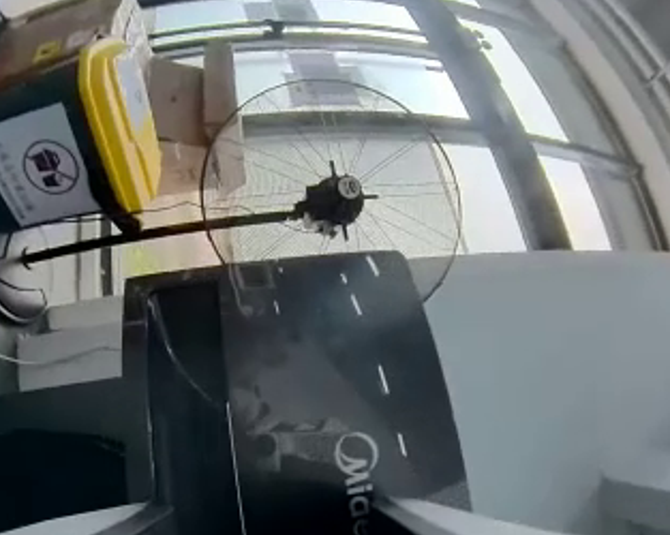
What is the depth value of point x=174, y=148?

Estimated at 43.6 inches.

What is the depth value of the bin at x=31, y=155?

Estimated at 19.0 inches.

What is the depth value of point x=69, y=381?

Estimated at 30.4 inches.

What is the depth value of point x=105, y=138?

Estimated at 20.9 inches.

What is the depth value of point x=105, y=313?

Estimated at 37.9 inches.

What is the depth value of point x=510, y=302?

Estimated at 54.6 inches.

